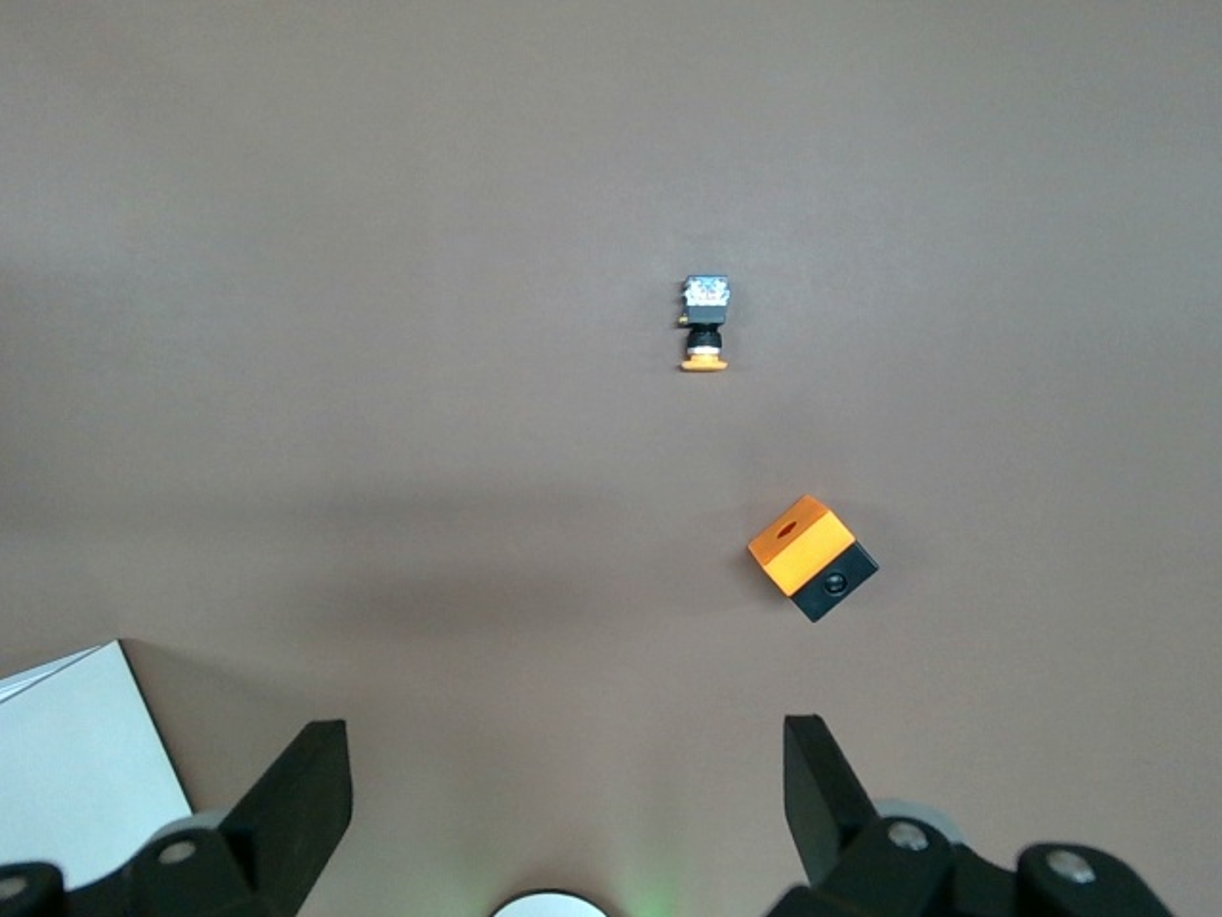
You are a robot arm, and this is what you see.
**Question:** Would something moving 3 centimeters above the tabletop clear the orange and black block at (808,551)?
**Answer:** nope

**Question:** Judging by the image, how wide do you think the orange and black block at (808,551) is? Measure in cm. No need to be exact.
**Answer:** around 7 centimeters

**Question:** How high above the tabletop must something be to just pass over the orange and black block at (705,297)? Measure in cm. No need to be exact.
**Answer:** around 3 centimeters

